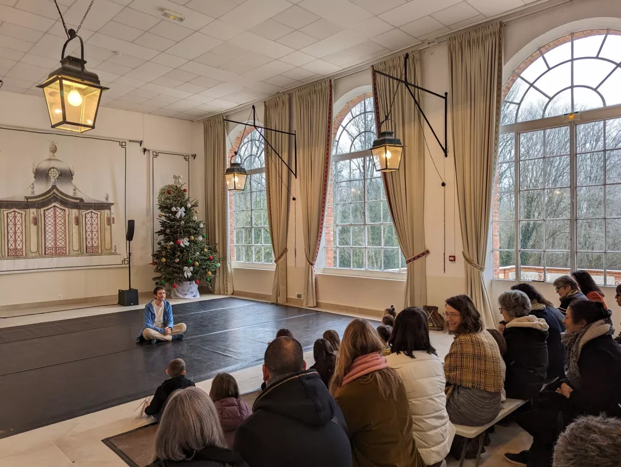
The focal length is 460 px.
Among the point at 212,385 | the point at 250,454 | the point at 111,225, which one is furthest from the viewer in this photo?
the point at 111,225

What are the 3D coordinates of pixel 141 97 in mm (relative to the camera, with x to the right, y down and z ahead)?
(-3488, -2808, 9414)

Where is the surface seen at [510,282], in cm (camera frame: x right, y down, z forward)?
(270, 67, 618)

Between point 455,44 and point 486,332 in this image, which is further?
point 455,44

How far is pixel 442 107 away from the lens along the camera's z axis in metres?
6.66

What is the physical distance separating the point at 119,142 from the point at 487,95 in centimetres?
783

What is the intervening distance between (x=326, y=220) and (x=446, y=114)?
3.06 m

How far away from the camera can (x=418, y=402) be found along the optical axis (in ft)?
7.29

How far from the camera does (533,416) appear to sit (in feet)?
8.70

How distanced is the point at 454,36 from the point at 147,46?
448 centimetres

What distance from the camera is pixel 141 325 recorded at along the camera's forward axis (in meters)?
7.30

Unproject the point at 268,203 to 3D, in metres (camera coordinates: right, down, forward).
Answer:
(-0.88, -0.63, 9.47)

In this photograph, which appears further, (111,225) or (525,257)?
(111,225)

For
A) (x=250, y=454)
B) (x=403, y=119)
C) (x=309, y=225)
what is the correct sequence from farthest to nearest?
(x=309, y=225)
(x=403, y=119)
(x=250, y=454)

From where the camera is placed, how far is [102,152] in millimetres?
10008

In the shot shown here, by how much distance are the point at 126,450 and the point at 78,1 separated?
5034 mm

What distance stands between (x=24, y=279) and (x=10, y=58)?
4.13 meters

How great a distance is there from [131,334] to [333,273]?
3.69 metres

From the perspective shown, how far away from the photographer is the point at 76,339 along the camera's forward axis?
6.45m

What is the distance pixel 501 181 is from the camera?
6.42 meters

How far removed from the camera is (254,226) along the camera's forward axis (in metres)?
10.4

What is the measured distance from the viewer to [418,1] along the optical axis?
552cm

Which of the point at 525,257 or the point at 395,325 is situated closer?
the point at 395,325
